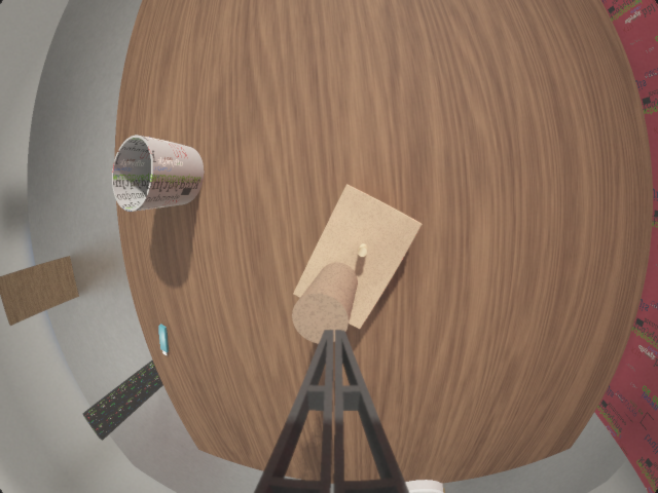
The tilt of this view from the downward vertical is 15 degrees.
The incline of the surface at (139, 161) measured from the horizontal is 89 degrees.
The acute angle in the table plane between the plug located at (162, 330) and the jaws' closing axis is 75 degrees.
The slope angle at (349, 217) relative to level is 0 degrees.
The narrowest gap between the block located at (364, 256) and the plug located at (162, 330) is 20 cm.
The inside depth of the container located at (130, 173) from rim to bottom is 6 cm.
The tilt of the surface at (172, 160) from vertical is 1 degree.
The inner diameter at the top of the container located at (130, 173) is 6 cm.
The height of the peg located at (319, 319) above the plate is 6 cm.
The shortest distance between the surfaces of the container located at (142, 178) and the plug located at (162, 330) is 15 cm.
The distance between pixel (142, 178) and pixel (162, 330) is 18 cm.
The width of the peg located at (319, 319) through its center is 3 cm.
